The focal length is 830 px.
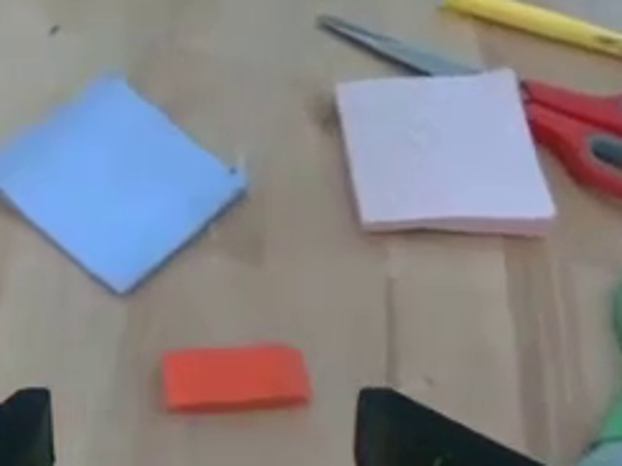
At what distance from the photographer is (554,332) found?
0.327 m

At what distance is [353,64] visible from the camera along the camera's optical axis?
1.309 ft

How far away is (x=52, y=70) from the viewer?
0.355 metres

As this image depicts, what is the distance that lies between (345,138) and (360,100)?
0.85 inches

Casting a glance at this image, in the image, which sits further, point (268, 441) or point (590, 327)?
point (590, 327)

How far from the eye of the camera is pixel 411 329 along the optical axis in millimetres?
312

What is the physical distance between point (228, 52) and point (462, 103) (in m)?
0.105

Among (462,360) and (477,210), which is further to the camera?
(477,210)

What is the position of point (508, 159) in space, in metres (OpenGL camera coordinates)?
(0.077, 0.029, -0.359)

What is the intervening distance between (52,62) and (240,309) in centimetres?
14.9

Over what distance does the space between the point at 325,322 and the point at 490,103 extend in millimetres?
130

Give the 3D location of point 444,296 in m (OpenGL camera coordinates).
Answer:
(0.048, -0.024, -0.326)

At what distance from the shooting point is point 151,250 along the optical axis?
303mm

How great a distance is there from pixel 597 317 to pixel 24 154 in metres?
0.227

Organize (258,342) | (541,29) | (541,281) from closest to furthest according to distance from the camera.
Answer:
(258,342) → (541,281) → (541,29)

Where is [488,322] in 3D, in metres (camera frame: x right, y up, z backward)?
(0.063, -0.033, -0.323)

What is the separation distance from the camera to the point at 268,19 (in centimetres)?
40.7

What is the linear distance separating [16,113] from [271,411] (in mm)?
166

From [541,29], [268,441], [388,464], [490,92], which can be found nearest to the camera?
[388,464]

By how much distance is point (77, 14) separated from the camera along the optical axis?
0.381 meters

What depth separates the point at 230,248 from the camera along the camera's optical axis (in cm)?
31.7

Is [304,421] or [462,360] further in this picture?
[462,360]

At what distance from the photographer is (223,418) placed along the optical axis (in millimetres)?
272
